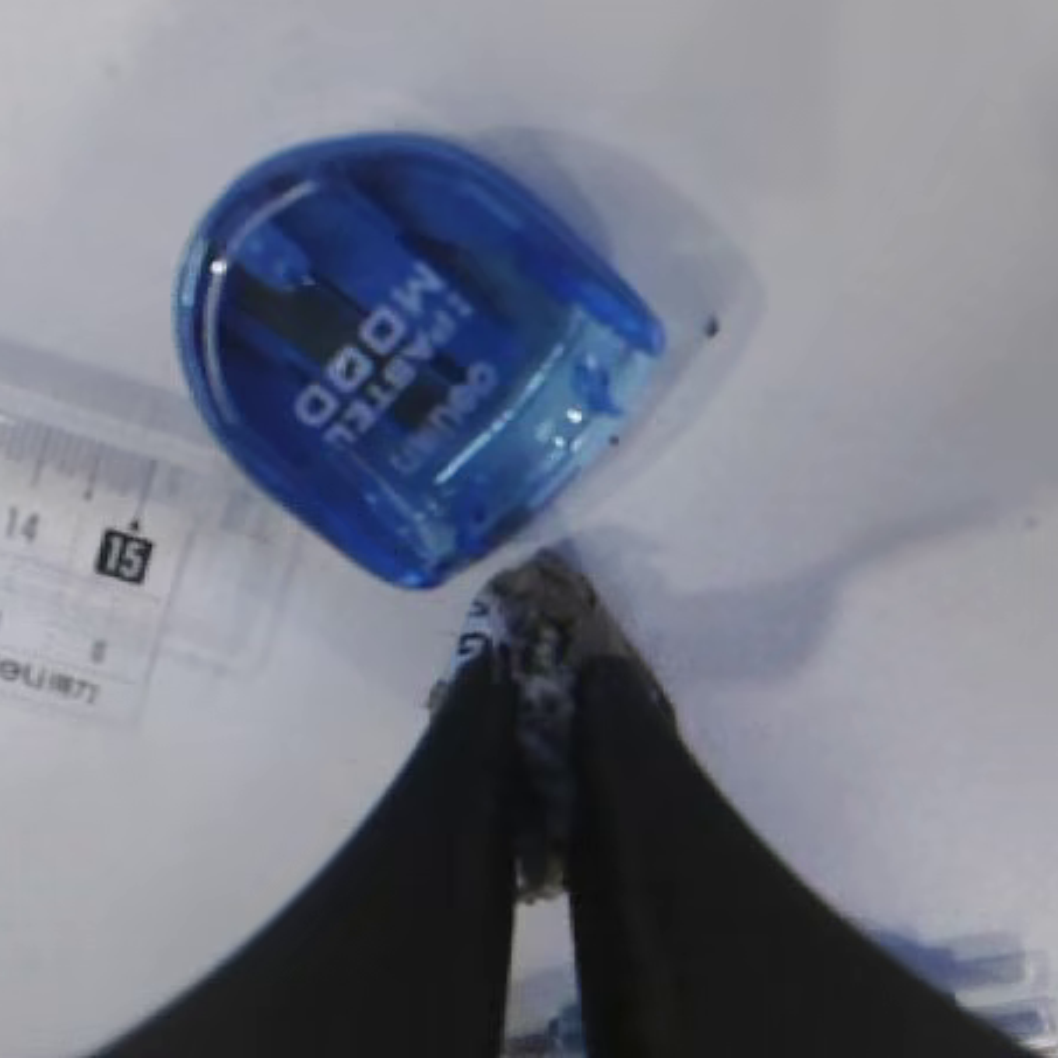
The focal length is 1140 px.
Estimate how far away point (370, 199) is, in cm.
9.8
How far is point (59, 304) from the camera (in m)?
0.116
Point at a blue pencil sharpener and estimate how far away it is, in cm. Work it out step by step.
Location: (412, 351)
Endpoints: (233, 184), (557, 491)
Apparent size = sqrt((557 - 233)**2 + (491 - 184)**2) = 446 px
Actual size ~ 4.0 cm
Distance from the camera = focal length * actual size / apparent size = 1140 * 4.0 / 446 = 10.2 cm
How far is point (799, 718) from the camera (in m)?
0.130
